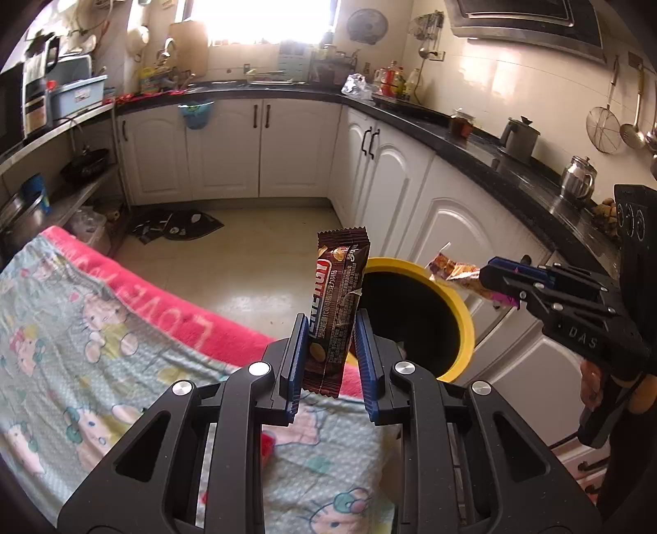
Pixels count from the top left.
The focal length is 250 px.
A gripper closing on the brown snack wrapper near 338,304 needs an opening of about 0.02 metres.
Along the camera's viewing axis, the brown snack wrapper near 338,304 is 0.11 metres out.
